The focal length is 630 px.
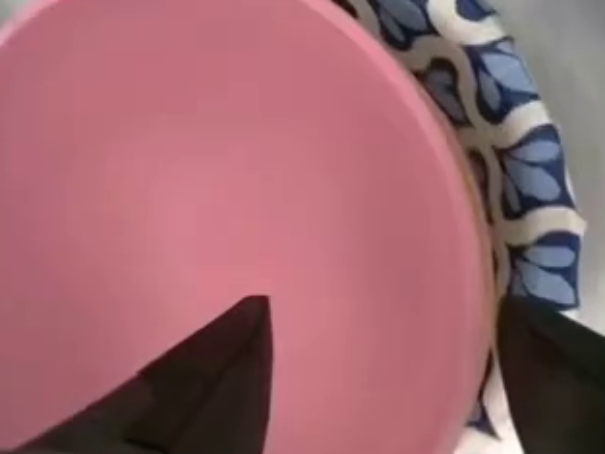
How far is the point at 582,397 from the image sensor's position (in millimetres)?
76

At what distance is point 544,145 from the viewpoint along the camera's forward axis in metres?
0.156

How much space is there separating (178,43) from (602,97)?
131 millimetres

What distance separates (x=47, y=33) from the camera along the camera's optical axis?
0.164 m

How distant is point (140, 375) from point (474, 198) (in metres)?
0.080

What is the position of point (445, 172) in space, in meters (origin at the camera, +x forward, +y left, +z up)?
(0.129, -0.030, 0.011)

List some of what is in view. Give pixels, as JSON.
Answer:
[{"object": "pink bowl", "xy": [188, 194]}]

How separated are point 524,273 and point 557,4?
9.5 centimetres

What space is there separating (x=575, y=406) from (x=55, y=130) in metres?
0.163

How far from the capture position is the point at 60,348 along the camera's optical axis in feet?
0.669

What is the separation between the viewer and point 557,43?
0.652ft

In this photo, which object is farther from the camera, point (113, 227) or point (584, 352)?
point (113, 227)

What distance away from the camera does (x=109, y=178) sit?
0.205 meters

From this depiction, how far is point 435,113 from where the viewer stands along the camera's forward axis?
127 mm

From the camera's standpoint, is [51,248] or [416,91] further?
[51,248]

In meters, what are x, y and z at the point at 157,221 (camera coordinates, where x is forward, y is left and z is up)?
(0.215, 0.049, 0.002)

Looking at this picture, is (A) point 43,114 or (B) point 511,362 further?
(A) point 43,114

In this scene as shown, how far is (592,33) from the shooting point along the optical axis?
0.636 feet
